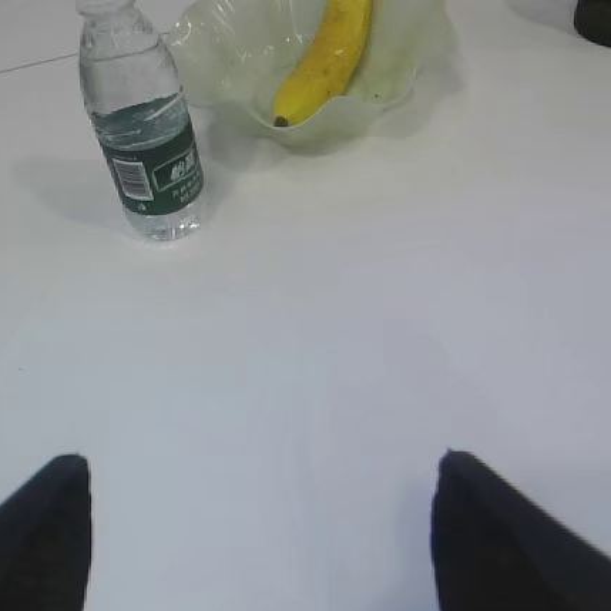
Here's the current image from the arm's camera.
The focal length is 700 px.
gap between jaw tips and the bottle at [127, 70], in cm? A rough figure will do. Around 32 centimetres.
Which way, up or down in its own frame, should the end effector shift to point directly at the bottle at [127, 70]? Up.
